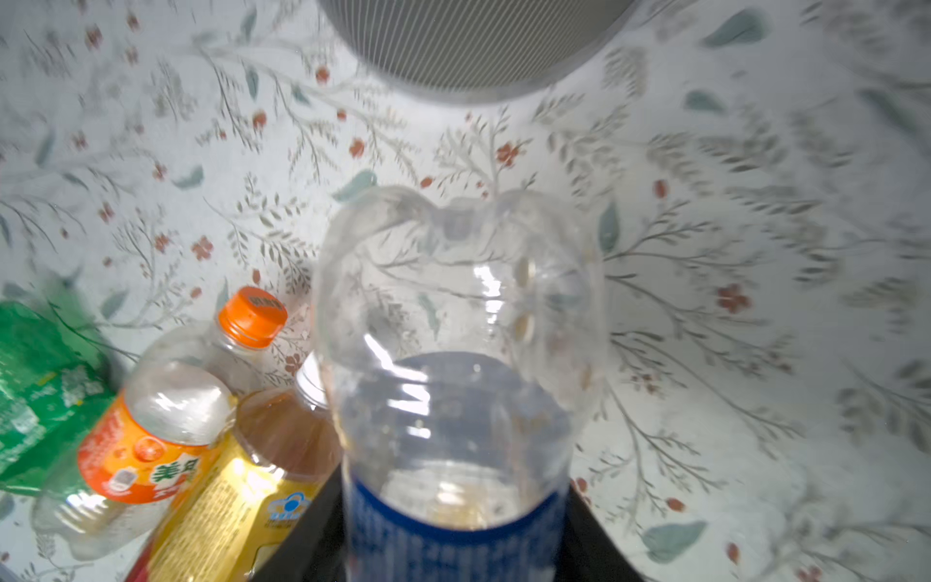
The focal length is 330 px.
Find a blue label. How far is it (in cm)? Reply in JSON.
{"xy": [389, 554], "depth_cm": 6.1}
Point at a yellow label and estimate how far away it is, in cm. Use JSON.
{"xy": [240, 510], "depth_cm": 14.2}
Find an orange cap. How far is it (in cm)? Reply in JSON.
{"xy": [253, 314], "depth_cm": 17.3}
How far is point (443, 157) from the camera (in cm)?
20.2
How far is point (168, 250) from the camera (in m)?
0.23
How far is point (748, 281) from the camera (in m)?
0.17
